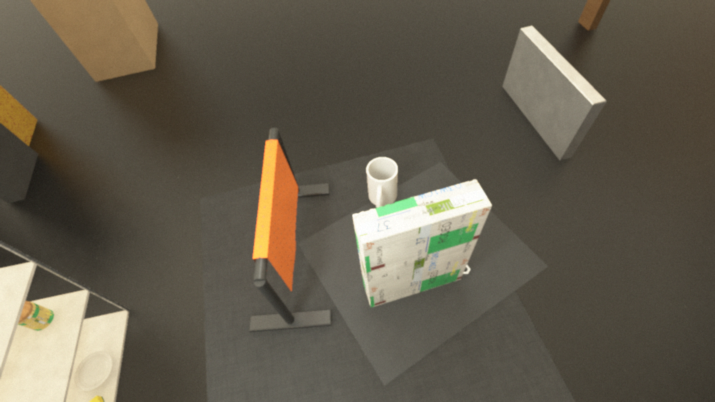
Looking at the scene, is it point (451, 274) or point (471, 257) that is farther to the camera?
point (471, 257)

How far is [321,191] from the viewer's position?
0.88 m

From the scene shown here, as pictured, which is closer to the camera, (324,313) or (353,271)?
(324,313)

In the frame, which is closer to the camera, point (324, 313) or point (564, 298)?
point (324, 313)

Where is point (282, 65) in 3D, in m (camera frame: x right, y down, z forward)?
(-0.553, -0.998, 2.701)

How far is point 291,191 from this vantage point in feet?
2.48

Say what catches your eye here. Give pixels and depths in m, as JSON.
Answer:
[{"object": "box", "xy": [419, 241], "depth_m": 0.541}, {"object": "mug", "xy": [382, 187], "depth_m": 0.792}]

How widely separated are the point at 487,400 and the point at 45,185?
2663mm

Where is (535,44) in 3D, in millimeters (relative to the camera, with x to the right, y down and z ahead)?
(956, -844, 1983)

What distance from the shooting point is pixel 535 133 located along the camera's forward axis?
2160mm

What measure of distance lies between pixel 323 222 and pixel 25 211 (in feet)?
7.29

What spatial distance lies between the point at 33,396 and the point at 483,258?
1.59 meters

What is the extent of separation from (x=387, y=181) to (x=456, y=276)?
0.24 meters

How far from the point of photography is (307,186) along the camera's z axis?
889mm

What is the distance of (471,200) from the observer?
1.709 ft

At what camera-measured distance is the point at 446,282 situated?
734 mm

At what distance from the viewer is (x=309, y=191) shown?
880mm

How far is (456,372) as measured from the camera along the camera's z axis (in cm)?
65.2
